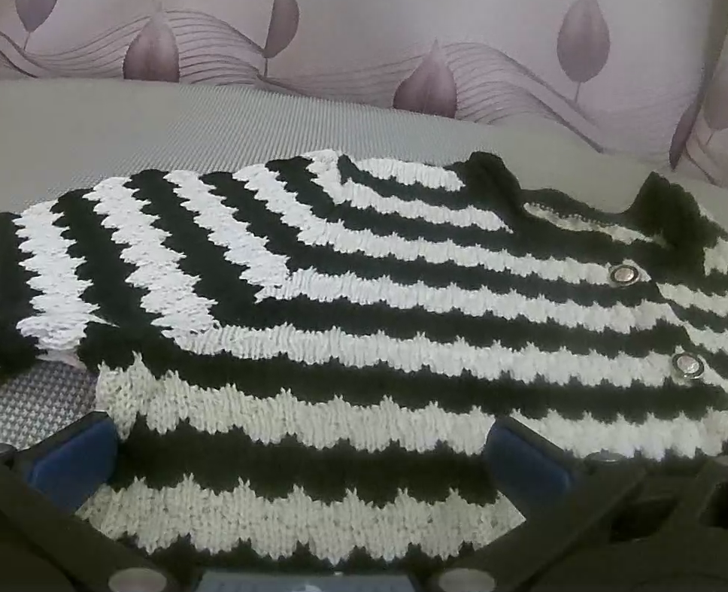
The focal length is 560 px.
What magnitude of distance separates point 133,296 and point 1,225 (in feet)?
0.304

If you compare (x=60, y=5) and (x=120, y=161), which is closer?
(x=120, y=161)

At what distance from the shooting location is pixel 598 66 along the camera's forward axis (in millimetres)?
490

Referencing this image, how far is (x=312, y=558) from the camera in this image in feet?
0.455

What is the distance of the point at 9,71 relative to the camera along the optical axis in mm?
469

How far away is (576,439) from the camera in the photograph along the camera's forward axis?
194mm

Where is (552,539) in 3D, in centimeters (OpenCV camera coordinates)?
(2.7, 3.4, 7.2)

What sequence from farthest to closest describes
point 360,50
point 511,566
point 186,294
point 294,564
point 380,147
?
point 360,50
point 380,147
point 186,294
point 294,564
point 511,566

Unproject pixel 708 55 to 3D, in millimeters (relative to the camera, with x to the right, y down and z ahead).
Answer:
(362, -241, 463)

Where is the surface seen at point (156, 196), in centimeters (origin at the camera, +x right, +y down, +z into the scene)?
(-10.2, -4.9, 26.4)

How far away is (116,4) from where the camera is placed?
0.445m

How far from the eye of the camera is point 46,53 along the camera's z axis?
467 millimetres

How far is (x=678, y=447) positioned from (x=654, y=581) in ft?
0.556

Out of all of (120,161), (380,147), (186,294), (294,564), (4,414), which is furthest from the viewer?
(380,147)

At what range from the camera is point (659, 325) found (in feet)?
0.848

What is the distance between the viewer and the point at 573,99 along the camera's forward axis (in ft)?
1.681

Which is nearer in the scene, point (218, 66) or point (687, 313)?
point (687, 313)

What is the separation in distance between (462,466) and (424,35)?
0.411 m

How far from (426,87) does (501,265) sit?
0.278 metres

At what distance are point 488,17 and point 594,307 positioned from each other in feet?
1.052

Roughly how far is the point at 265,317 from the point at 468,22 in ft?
1.253

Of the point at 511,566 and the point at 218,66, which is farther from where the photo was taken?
the point at 218,66

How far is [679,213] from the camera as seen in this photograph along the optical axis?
14.14 inches
